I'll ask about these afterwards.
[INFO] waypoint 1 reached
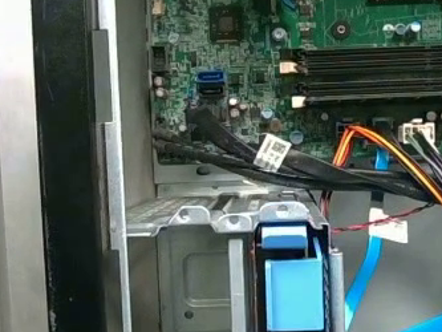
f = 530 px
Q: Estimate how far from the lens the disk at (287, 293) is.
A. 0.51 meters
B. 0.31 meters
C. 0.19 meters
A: C. 0.19 meters
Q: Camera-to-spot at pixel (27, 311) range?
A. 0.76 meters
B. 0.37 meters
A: B. 0.37 meters
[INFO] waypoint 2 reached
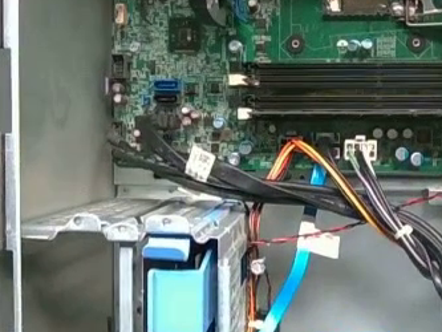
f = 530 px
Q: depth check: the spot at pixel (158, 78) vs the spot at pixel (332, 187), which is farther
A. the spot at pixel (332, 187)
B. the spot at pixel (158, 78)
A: B. the spot at pixel (158, 78)
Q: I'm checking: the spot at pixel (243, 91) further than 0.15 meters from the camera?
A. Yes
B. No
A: A. Yes
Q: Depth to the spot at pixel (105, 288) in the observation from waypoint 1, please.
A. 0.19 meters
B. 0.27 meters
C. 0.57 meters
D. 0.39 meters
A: A. 0.19 meters
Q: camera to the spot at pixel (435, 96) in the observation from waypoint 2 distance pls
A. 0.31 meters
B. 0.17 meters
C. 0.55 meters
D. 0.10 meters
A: A. 0.31 meters
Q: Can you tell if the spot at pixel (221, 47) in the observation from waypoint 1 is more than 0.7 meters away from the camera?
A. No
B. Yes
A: A. No
